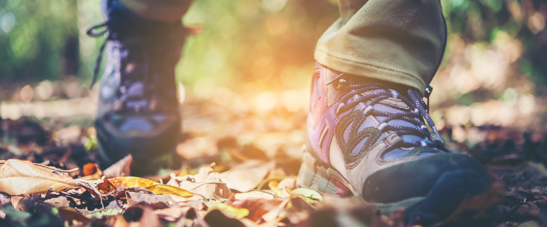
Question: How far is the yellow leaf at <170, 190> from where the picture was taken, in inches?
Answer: I'd estimate 17.9 inches.

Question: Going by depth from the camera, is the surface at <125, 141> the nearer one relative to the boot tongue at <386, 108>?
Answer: No.

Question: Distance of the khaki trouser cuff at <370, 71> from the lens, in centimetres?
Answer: Maybe 48.4 centimetres.

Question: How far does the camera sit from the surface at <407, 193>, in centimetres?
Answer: I'd say 37.6 centimetres.

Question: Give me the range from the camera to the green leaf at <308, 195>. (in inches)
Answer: Its depth is about 17.9 inches.

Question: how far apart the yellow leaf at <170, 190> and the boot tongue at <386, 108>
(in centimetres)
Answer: Approximately 28.6 centimetres.

